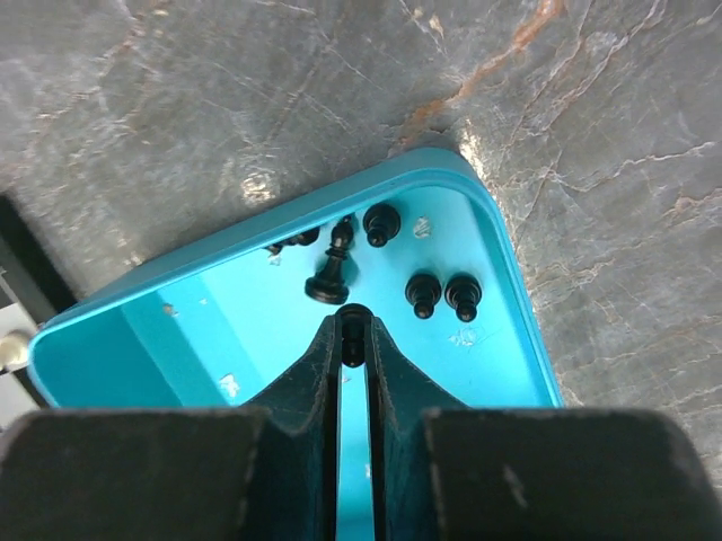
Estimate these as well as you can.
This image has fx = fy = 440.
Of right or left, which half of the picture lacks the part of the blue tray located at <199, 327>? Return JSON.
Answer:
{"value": "right"}
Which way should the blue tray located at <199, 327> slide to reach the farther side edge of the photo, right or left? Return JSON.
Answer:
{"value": "right"}
